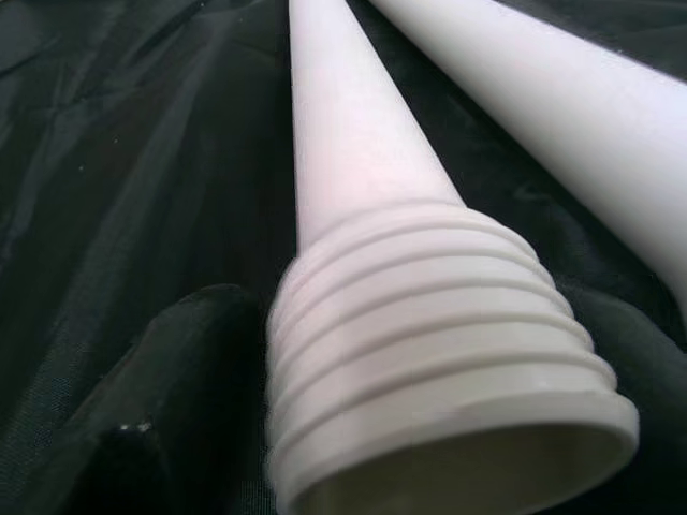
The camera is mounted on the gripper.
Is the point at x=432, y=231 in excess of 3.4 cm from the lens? Yes
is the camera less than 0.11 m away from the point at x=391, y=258 Yes
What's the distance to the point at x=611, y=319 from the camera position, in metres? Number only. 0.07
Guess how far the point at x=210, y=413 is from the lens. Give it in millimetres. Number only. 63
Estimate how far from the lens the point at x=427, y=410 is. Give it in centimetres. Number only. 5
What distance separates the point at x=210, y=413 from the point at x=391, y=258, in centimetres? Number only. 3
